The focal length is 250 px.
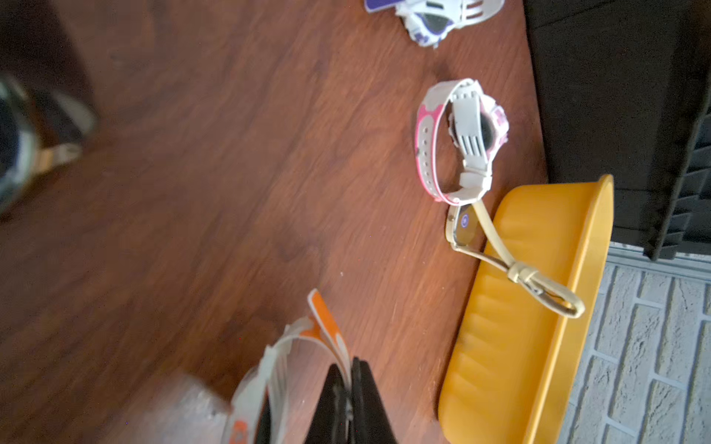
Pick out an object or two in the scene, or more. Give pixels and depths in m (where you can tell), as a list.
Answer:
- storage box [519, 346]: 0.173 m
- orange watch [321, 332]

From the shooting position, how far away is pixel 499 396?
17.2 cm

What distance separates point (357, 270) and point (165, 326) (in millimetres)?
80

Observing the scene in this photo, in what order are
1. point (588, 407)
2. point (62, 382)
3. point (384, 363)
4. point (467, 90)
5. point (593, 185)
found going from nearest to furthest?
point (62, 382)
point (467, 90)
point (384, 363)
point (593, 185)
point (588, 407)

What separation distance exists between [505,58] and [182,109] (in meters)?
0.23

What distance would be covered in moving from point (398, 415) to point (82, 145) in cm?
20.9

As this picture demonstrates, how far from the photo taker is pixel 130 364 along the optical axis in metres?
0.07

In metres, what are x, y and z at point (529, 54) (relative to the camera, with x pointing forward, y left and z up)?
(0.217, -0.156, 0.141)

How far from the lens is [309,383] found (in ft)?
0.39

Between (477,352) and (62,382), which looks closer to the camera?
(62,382)

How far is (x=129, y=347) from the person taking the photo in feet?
0.24

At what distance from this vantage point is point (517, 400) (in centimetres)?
16.3

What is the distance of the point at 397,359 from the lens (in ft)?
0.54

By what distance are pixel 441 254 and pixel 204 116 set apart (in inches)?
6.24

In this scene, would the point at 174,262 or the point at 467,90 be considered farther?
the point at 467,90

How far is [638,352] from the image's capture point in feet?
1.75

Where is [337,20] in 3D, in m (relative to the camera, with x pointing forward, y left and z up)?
(0.100, 0.006, 0.078)

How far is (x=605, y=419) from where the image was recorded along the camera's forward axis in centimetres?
52.4
